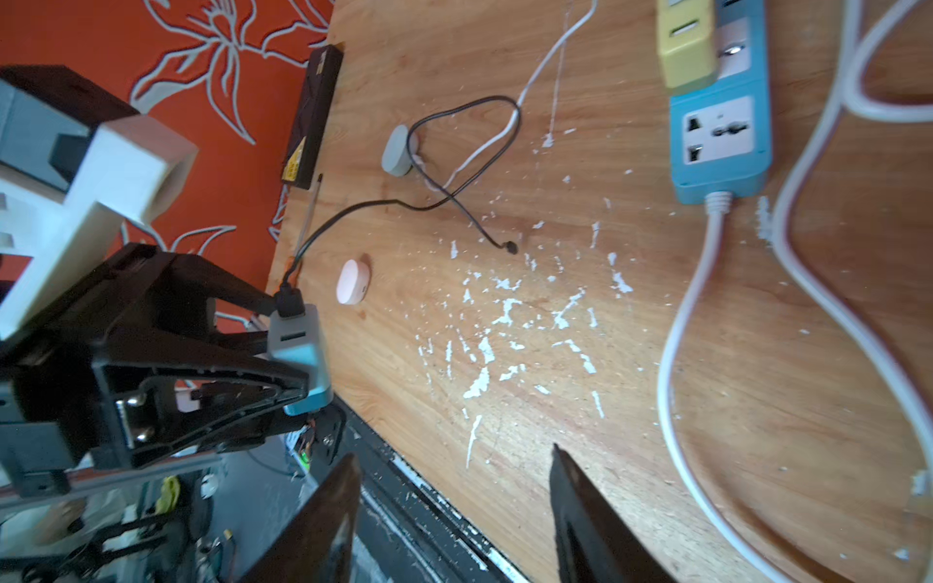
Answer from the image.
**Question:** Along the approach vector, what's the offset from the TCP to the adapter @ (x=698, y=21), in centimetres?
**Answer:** Estimated 15.8 centimetres.

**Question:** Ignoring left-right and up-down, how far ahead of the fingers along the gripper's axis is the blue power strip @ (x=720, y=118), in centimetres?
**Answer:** About 16.5 centimetres, forward only.

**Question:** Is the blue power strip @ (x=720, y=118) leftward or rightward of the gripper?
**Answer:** Looks like right.

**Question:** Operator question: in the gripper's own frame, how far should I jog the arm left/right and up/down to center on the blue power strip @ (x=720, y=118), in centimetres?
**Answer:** You'd move 16.4 centimetres to the right and 8.3 centimetres up.

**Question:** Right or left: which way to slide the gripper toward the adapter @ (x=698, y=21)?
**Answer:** Hmm, right.

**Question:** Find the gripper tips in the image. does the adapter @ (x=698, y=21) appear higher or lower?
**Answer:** The adapter @ (x=698, y=21) is higher in the image.

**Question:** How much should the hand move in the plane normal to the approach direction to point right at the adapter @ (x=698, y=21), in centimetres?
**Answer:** To line the gripper up with the adapter @ (x=698, y=21) in its own frame, it should move 13.1 centimetres to the right and 12.8 centimetres up.

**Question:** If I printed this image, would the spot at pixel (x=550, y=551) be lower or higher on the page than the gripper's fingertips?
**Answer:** The spot at pixel (x=550, y=551) is lower in the image.

